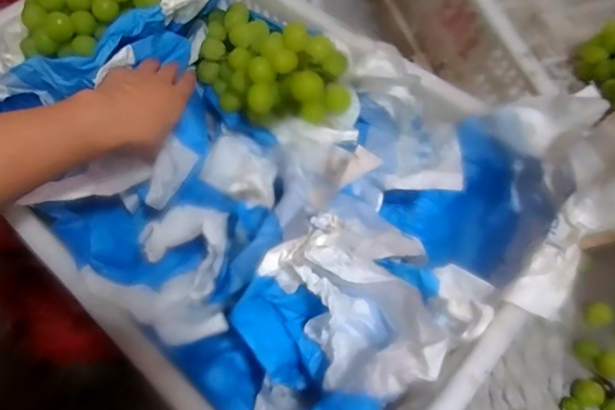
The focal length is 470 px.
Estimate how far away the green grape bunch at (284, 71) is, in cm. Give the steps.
Opposite edges: (201, 45), (352, 102)
True size ~ 17.7 cm
Size in the image = sqrt((352 - 201)**2 + (102 - 45)**2) = 161 px
Depth = focal length * true size / size in the image = 470 * 17.7 / 161 = 51.7 cm
